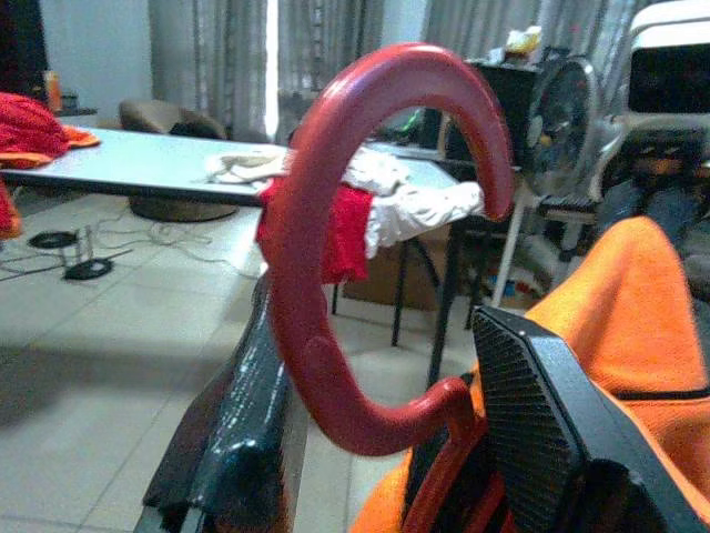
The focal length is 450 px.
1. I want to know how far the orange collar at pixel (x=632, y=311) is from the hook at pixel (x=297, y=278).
about 139 mm
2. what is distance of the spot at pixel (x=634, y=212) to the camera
about 212 mm
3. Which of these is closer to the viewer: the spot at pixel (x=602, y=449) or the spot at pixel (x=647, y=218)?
the spot at pixel (x=602, y=449)
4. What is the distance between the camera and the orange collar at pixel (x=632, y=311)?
about 152 mm
